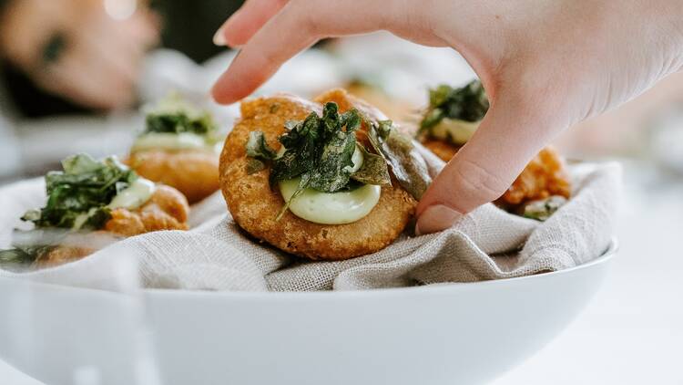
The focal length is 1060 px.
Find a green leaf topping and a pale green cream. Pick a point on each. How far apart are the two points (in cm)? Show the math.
Green leaf topping: pixel (317, 153), depth ~ 34.7 cm
Pale green cream: pixel (332, 201), depth ~ 35.1 cm
Offset across the image ~ 1.6 cm
Depth offset = 35.1 - 34.7 = 0.4 cm
Total distance = sqrt(offset across the image**2 + depth offset**2) = sqrt(1.6**2 + 0.4**2) = 1.6 cm
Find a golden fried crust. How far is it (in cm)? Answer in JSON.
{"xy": [270, 202], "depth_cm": 35.9}
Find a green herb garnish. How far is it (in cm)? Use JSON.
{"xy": [81, 193], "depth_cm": 40.1}
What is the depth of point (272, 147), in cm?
36.9
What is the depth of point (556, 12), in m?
0.335
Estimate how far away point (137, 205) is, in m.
0.407
